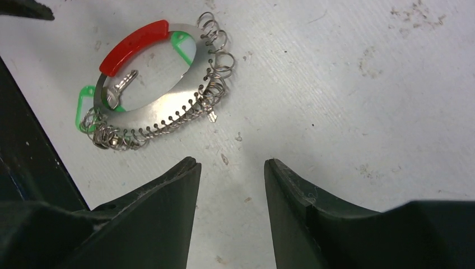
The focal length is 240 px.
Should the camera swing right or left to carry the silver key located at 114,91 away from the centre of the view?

right

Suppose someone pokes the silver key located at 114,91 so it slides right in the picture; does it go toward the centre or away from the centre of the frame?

toward the centre

